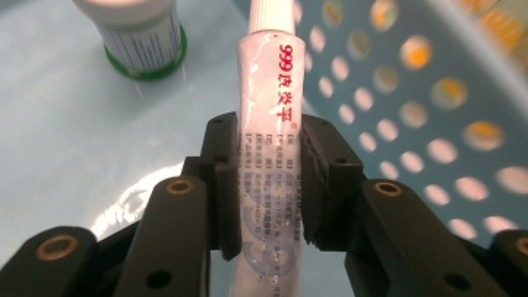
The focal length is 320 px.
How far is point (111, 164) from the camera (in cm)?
14.7
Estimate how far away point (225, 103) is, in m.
0.157
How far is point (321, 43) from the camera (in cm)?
12.5
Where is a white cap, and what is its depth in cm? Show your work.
Pixel: (110, 9)
Edge pixels: (82, 10), (164, 10)
Size in the image = 164 − 82 = 82 px
Real size ≈ 2.8 cm
Distance from the camera = focal length × real size / size in the image = 320 × 2.8 / 82 = 10.9 cm
